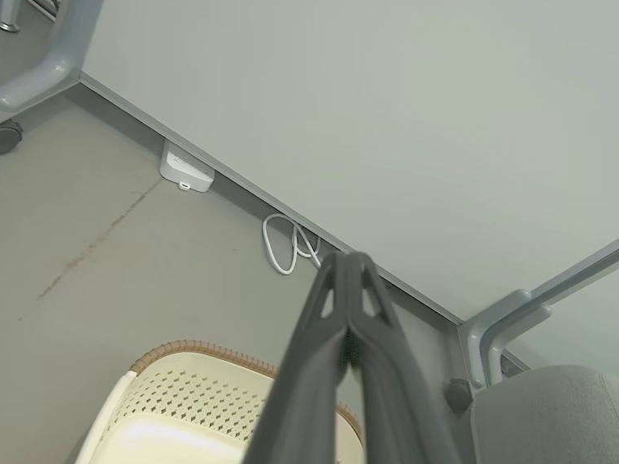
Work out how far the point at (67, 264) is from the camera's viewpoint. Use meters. Maybe 0.563 meters.
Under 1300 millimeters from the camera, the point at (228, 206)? yep
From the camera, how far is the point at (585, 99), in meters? Depth: 0.559 meters.
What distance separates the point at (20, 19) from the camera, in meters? Roughly 0.799 meters from the viewpoint.
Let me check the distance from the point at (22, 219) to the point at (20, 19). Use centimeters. About 47.8 centimeters, straight-line.
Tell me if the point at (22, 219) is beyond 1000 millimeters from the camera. nope
